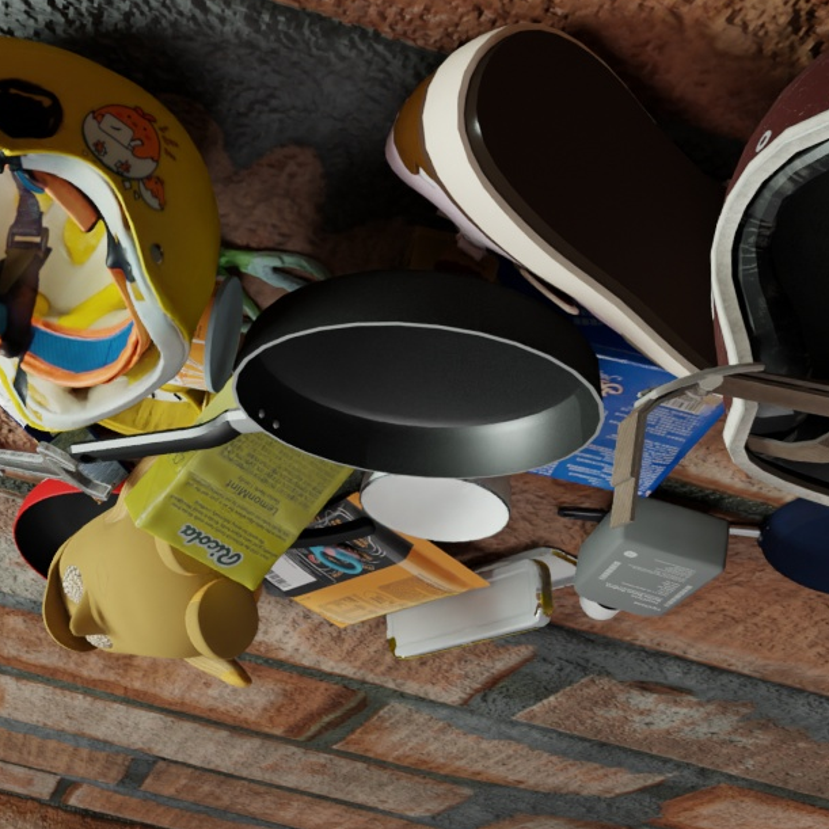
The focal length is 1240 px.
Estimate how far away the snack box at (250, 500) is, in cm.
88.6
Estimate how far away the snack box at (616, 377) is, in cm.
78.5
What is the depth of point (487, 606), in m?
1.12
